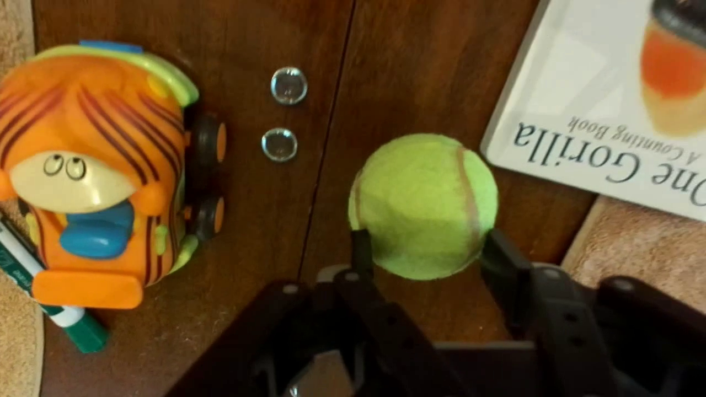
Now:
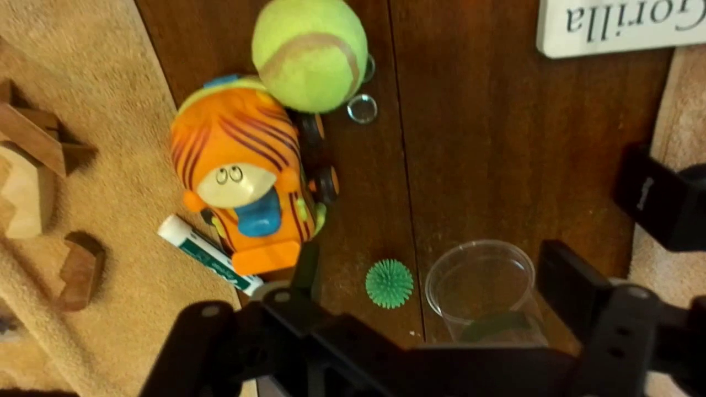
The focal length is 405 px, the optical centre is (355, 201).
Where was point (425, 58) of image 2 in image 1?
[367, 115]
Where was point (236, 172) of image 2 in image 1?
[77, 166]
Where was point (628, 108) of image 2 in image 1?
[543, 238]
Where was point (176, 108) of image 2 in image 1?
[33, 55]
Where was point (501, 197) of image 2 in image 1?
[399, 288]
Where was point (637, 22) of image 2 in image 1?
[577, 159]
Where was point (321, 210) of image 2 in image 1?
[190, 245]
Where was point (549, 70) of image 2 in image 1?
hidden
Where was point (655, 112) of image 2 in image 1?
[565, 249]
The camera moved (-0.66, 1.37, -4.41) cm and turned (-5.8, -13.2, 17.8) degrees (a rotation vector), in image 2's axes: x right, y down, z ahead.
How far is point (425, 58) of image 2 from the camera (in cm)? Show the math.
In image 1: (367, 115)
Lens distortion: small
With the camera's turn undone = (367, 115) rotated by (5.8, 13.2, -17.8) degrees = (427, 54)
Shift in y = 54 - 58 = -4 px, too small to triangulate
Estimated depth ≈ 25.8 cm
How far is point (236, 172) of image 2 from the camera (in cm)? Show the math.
In image 1: (77, 166)
Lens distortion: small
With the camera's turn undone = (77, 166) rotated by (5.8, 13.2, -17.8) degrees = (192, 195)
Shift in x = 192 - 236 = -44 px
Pixels from centre = 192 - 355 = -163 px
Depth = (focal length × move right - pixels from centre × move ahead) / shift = (405 × (-0.66) - (-163) × (-4.41)) / (-44) = (-267.3 - 718.83) / (-44) = -986.13 / (-44) = 22.4 cm
